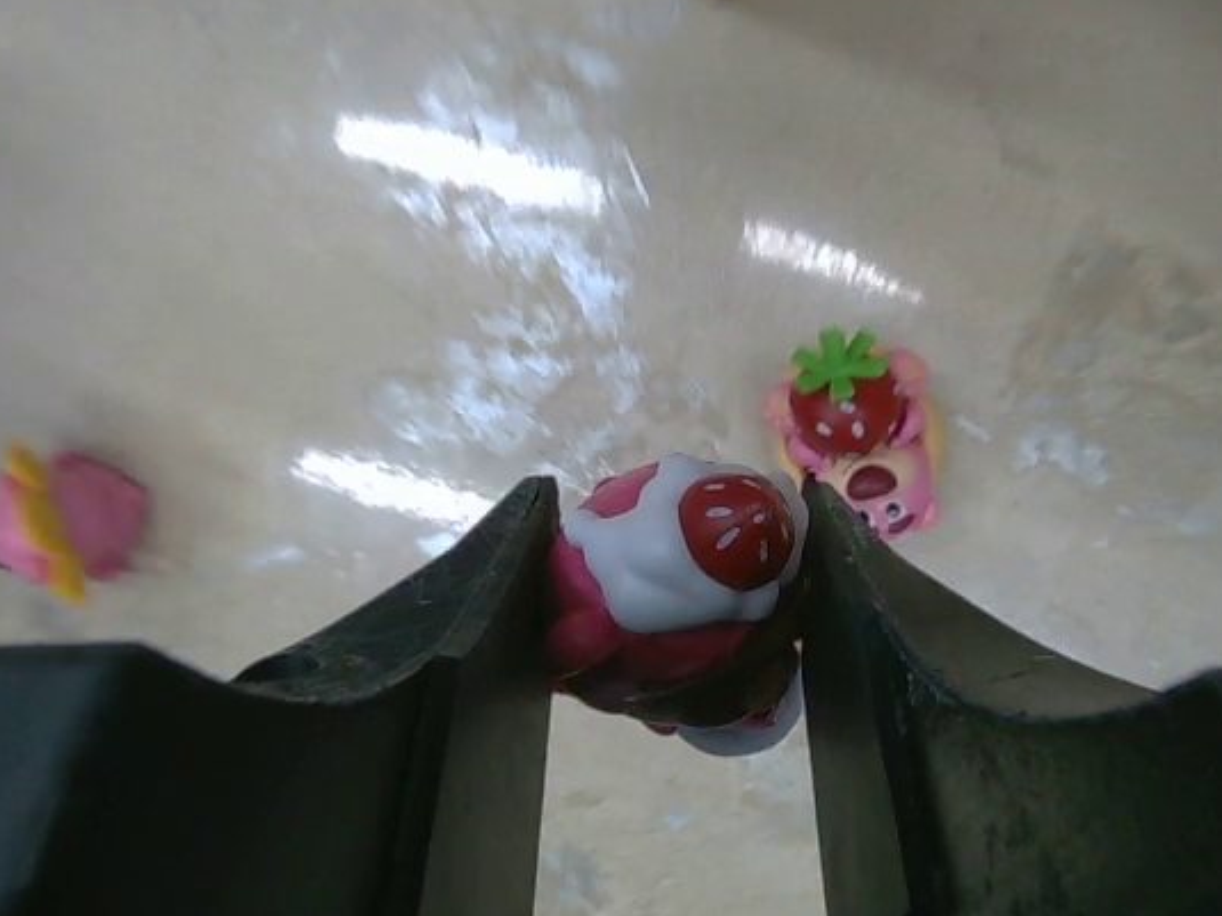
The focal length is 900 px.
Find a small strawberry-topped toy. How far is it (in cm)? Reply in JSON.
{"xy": [677, 581], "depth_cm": 11.0}
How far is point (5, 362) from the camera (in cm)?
32.4
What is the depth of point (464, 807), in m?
0.071
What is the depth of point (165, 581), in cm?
32.1
